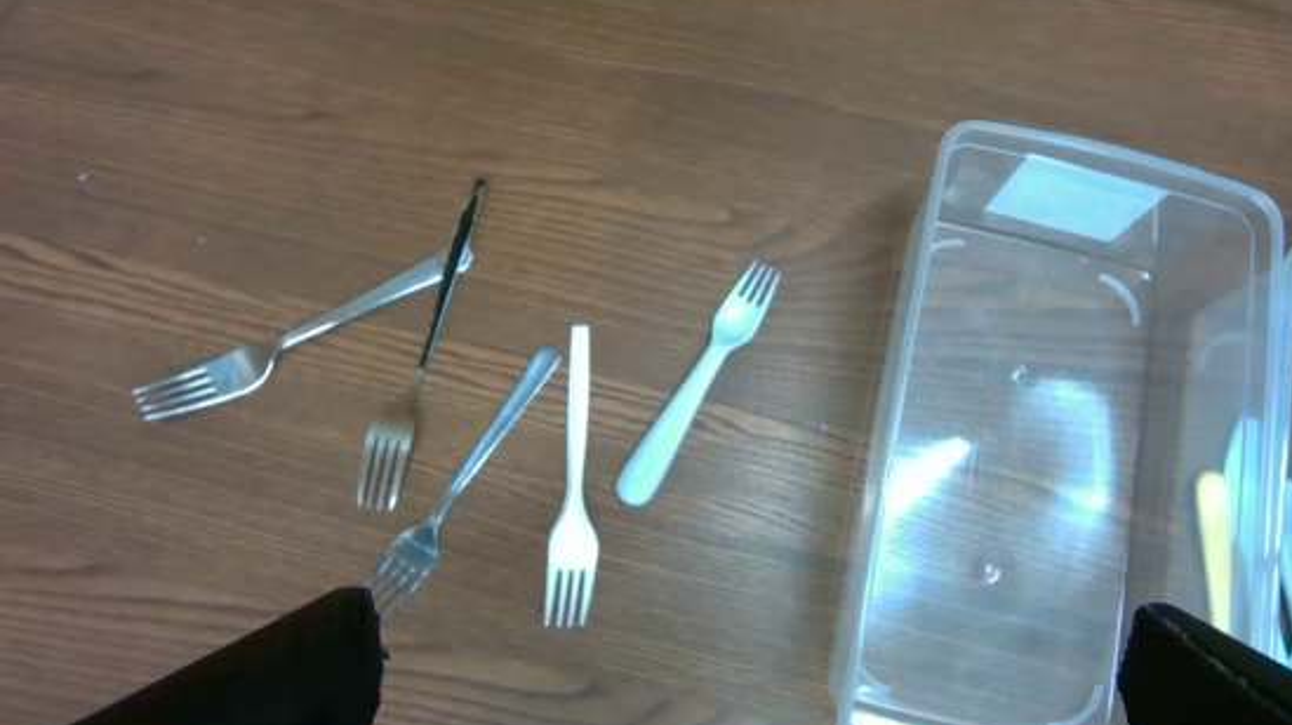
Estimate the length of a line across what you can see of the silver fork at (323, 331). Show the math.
Physical size: about 17.5 cm
Endpoints: (143, 413), (439, 280)
Size in the image = sqrt((439 - 143)^2 + (413 - 280)^2) = 325 px
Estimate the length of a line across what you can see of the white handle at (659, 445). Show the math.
Physical size: about 10.4 cm
Endpoints: (626, 503), (716, 346)
Size in the image = sqrt((716 - 626)^2 + (503 - 346)^2) = 181 px
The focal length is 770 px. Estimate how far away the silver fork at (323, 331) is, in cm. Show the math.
Depth = focal length * physical size / size in the image = 770 * 17.5 / 325 = 41.5 cm
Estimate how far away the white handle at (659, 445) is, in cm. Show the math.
Depth = focal length * physical size / size in the image = 770 * 10.4 / 181 = 44.2 cm
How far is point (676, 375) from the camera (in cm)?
45.1
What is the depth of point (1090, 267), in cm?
48.8
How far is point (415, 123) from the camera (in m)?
0.477
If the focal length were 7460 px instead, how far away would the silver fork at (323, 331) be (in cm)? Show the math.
Depth = focal length * physical size / size in the image = 7460 * 17.5 / 325 = 401.7 cm
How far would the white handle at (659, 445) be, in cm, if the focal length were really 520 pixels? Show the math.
Depth = focal length * physical size / size in the image = 520 * 10.4 / 181 = 29.9 cm
